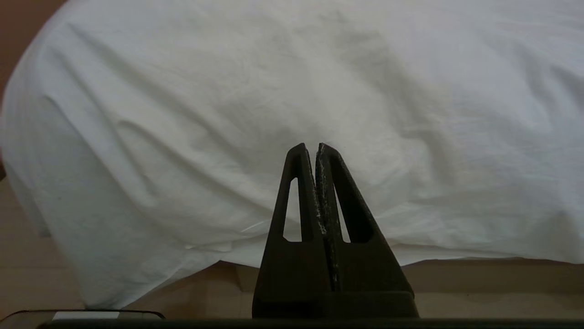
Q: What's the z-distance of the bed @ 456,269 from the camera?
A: about 25.3 inches
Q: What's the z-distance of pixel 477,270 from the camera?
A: about 25.3 inches
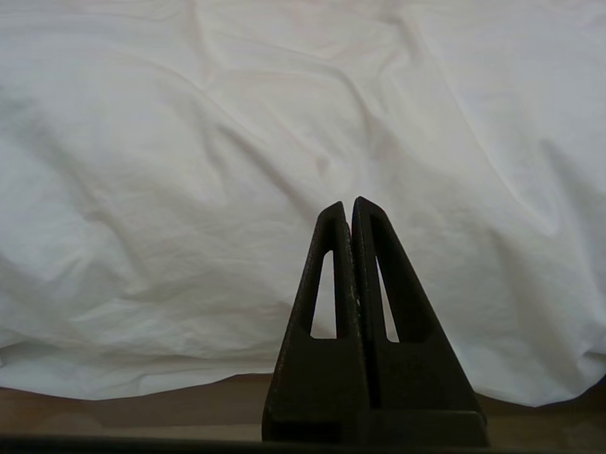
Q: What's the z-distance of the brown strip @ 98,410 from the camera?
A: about 27.4 inches
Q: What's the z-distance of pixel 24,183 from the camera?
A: about 13.3 inches
